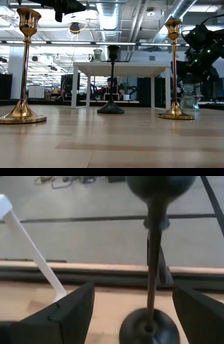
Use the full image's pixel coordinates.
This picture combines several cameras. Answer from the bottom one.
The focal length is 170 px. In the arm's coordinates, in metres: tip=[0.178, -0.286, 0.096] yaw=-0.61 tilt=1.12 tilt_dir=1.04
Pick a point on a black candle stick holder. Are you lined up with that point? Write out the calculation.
Black candle stick holder: at (151, 270)
Spot straight below the gripper: (141, 337)
Error right in the picture ≈ 0.011 m
Error up in the picture ≈ 0.000 m
Picture right, in the arm's axes = (cos(yaw), sin(yaw)) = (cos(-0.61), sin(-0.61)) = (0.820, -0.573)
Picture up, in the arm's axes = (-sin(yaw), cos(yaw)) = (0.573, 0.820)
Move = error right × picture right + error up × picture up = 0.011 × (0.820, -0.573) + 0.000 × (0.573, 0.820) = (0.009, -0.006) m
Target = tip + move = (0.178, -0.286) + (0.009, -0.006) = (0.187, -0.292) m
Length of the move = √(0.009² + (-0.006)²) = 0.011 m
Lined up (within 0.02 m)? 0.011 < 0.02, so yes
